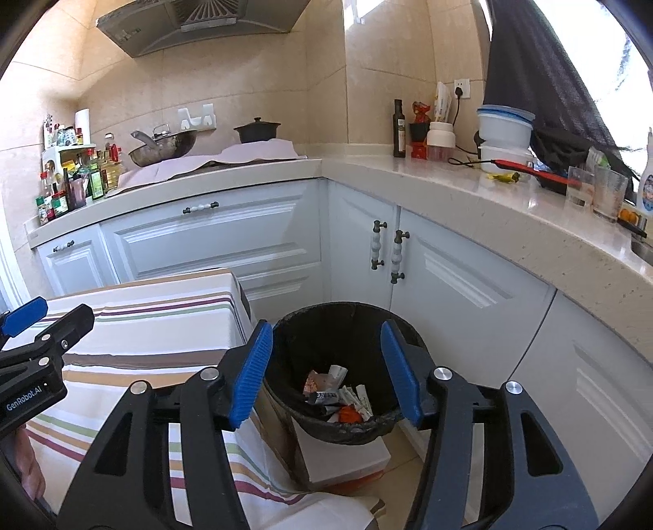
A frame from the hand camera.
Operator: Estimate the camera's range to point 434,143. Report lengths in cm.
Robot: 75.8
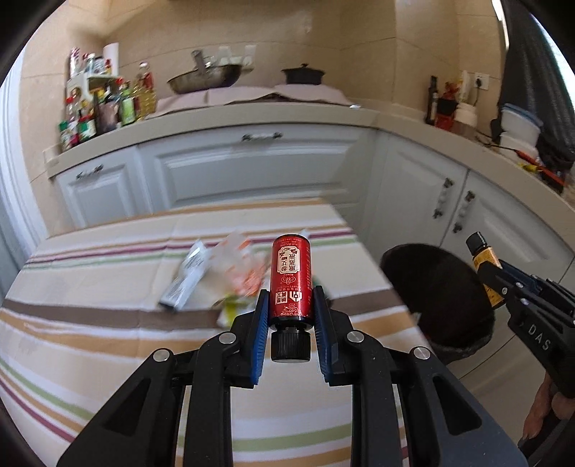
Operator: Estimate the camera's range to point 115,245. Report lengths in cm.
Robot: 29.8
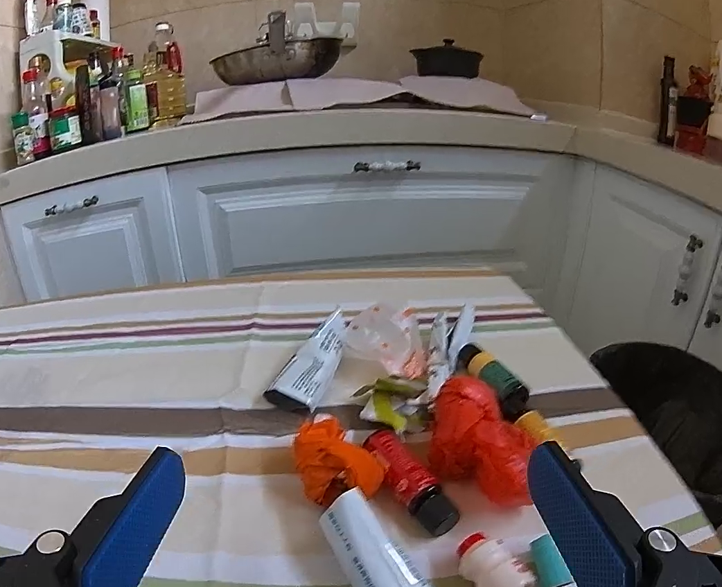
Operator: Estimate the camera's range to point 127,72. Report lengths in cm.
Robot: 77.6
